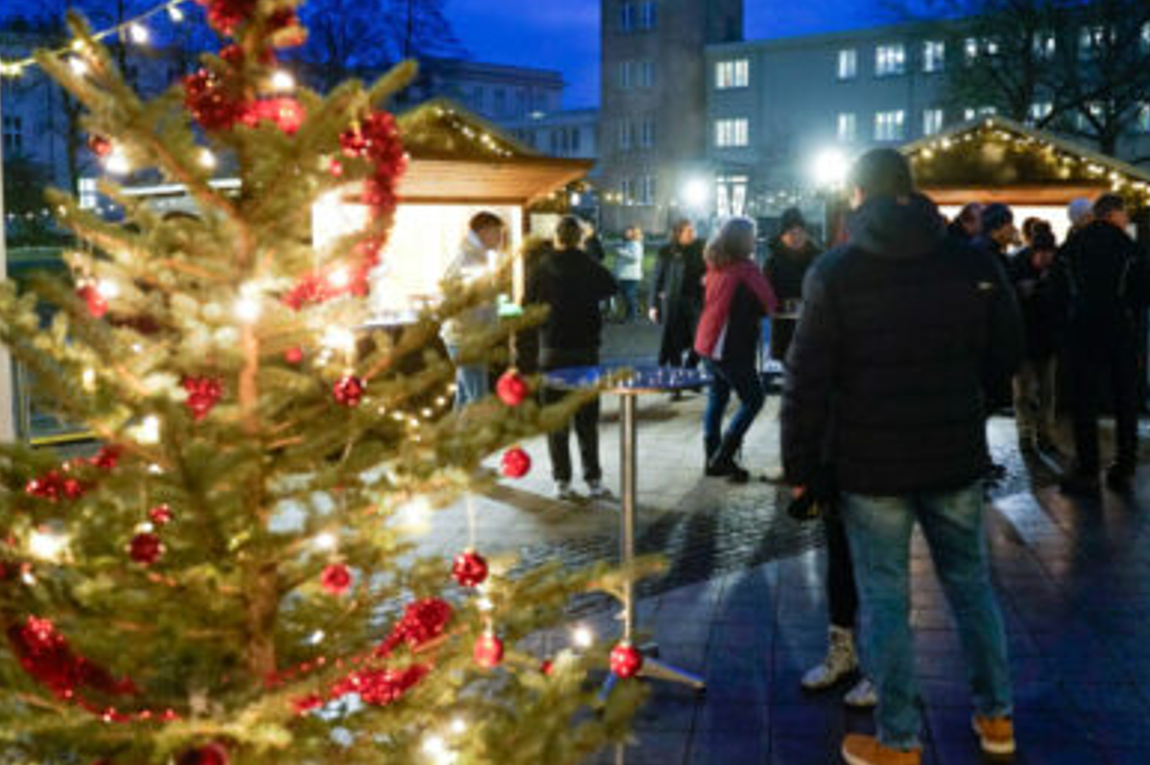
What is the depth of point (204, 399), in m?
2.607
